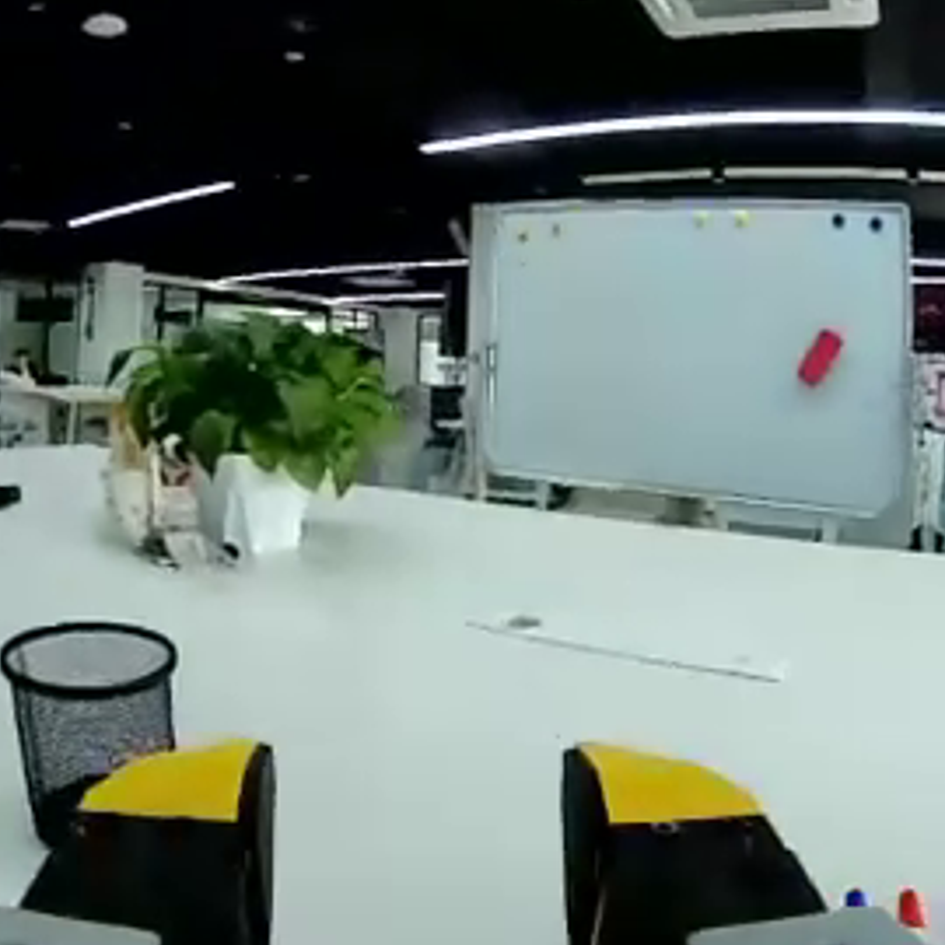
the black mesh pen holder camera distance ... 11 inches
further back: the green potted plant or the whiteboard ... the whiteboard
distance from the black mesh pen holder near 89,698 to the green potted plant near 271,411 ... 23 inches
